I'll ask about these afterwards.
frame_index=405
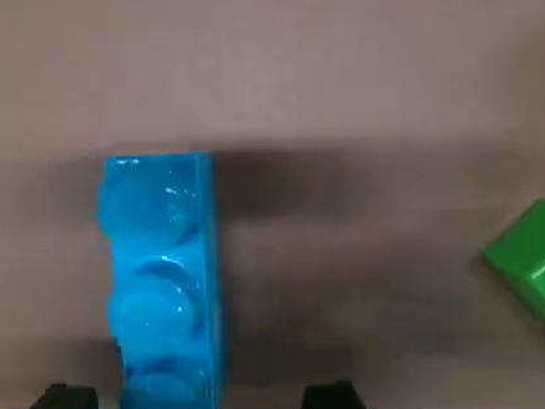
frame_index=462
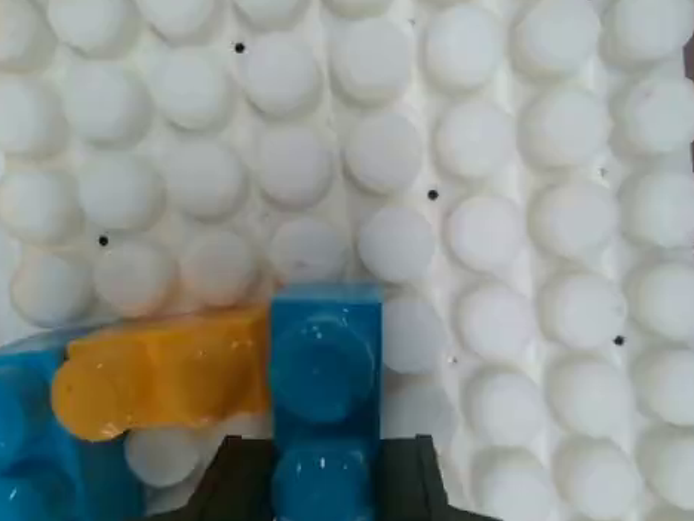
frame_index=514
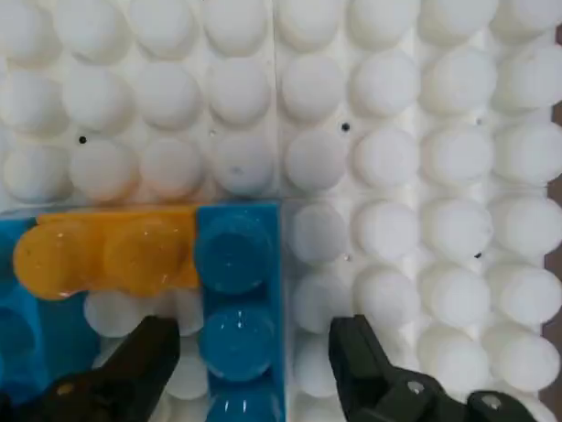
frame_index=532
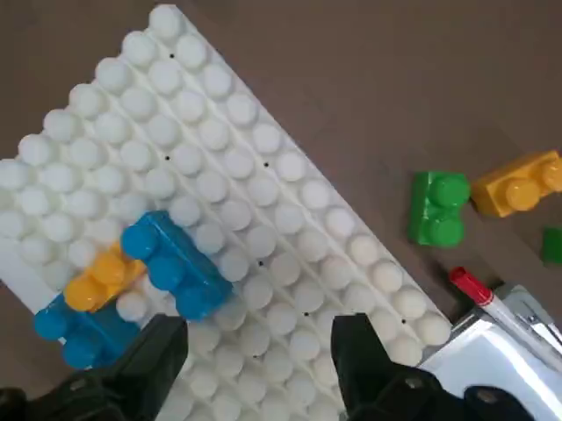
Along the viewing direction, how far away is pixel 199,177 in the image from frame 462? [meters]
about 0.202 m
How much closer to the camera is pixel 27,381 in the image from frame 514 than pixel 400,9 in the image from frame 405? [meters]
0.053 m
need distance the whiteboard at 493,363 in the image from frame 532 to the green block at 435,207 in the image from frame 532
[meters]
about 0.157 m
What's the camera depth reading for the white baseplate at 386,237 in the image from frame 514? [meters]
about 0.154 m
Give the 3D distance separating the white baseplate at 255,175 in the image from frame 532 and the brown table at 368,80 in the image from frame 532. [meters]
about 0.137 m
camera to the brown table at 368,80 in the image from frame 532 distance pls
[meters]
about 0.311 m
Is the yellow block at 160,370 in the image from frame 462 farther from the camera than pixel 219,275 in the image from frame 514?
yes
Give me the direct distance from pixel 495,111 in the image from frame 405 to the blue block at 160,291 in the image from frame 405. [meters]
about 0.138 m
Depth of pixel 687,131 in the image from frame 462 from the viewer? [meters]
about 0.189 m
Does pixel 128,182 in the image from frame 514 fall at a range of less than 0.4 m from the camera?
yes
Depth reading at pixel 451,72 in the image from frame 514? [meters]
about 0.147 m
